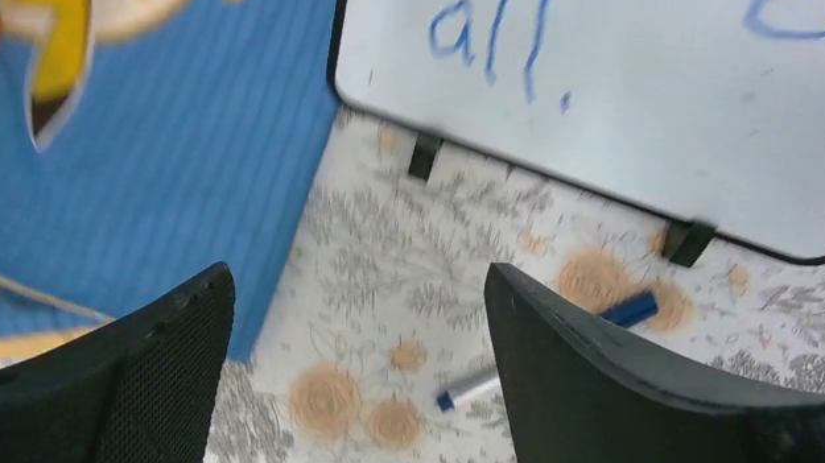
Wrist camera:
<question>Forward gap along the tool axis between gripper tips and the blue-capped white marker located at <475, 387>?</question>
<answer>4.9 cm</answer>
<question>How far forward must the end effector still travel before its fingertips come level with the board located at <618, 82>?</question>
<answer>14.5 cm</answer>
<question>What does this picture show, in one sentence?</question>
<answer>It shows a gripper's view of a patterned surface with a whiteboard, a marker and a blue cloth on it.</answer>
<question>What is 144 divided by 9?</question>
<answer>16</answer>
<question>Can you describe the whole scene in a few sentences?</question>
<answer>A whiteboard with blue handwriting lies on a pale surface patterned with flowers and tan circles, next to a blue cloth with some yellow on it. A white marker with a blue cap lies below the board, partly hidden by one of two dark gripper fingers at the bottom of the view.</answer>
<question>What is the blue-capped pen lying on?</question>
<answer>It is lying on a pale surface with a floral pattern.</answer>
